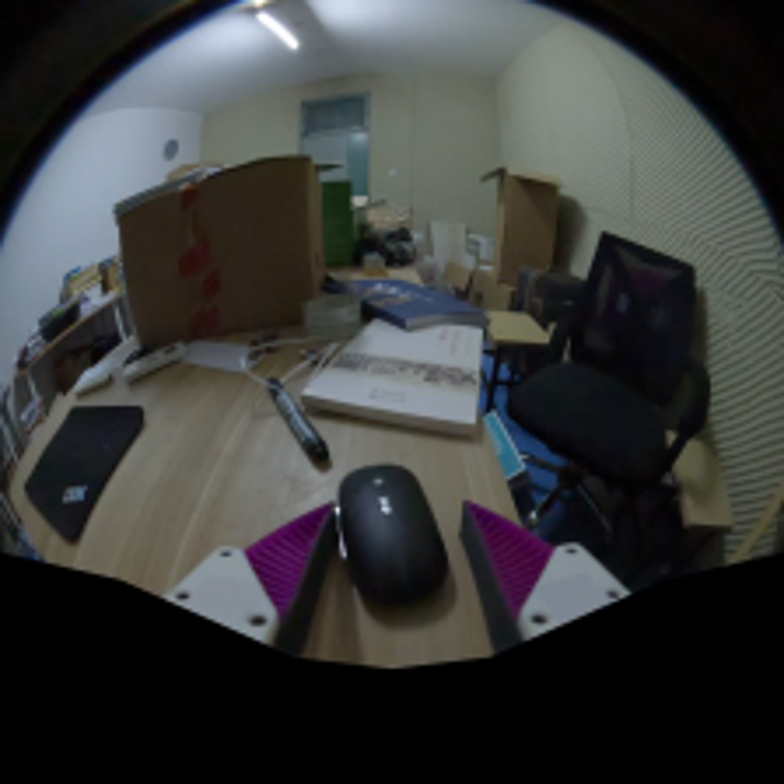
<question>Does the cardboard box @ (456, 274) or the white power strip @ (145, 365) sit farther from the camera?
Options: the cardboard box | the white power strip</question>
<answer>the cardboard box</answer>
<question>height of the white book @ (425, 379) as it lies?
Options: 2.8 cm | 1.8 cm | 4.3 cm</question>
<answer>1.8 cm</answer>
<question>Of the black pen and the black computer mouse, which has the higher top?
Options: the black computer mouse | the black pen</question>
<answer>the black computer mouse</answer>
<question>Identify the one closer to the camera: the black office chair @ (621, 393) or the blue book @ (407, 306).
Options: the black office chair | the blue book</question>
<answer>the blue book</answer>
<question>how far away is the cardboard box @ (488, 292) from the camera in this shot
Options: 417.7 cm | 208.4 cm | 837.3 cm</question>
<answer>208.4 cm</answer>
